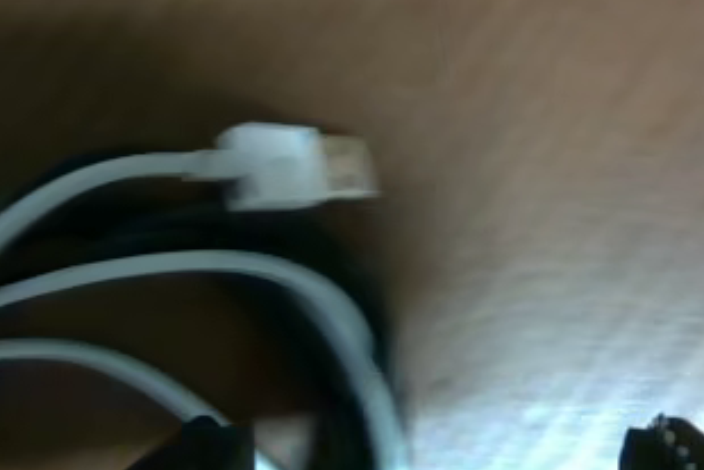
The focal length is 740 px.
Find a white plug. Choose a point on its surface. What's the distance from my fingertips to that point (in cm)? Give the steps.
Where the fingertips would meet: at (433, 461), depth ≈ 9.5 cm
White plug: at (303, 166), depth ≈ 13.3 cm
Forward = object depth - fingertip depth = 13.3 - 9.5 = 3.8 cm
Right of the fingertips ≈ -2.4 cm
Down from the fingertips ≈ -4.0 cm
Distance = √(forward² + right² + down²) = √(3.8² + (-2.4)² + (-4.0)²) = 6.0 cm
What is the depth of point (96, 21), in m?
0.132
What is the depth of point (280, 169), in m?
0.131
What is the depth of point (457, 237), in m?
0.143
